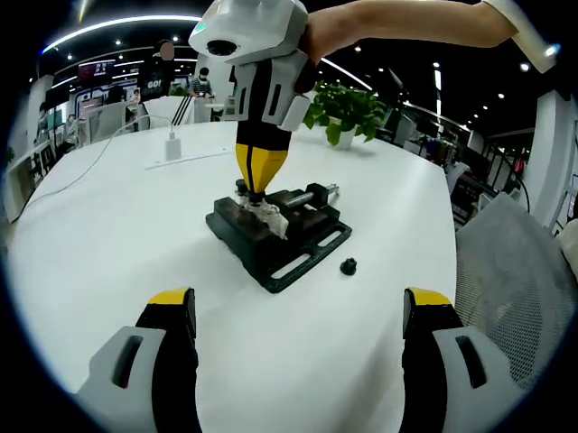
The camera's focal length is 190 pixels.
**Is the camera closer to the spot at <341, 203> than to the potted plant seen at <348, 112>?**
yes

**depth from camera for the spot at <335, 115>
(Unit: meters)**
0.676 meters

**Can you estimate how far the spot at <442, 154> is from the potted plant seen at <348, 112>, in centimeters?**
480.5 centimeters

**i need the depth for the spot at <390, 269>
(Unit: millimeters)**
215 millimeters

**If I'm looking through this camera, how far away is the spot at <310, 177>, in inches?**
16.9 inches

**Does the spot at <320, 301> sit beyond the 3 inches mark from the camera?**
yes

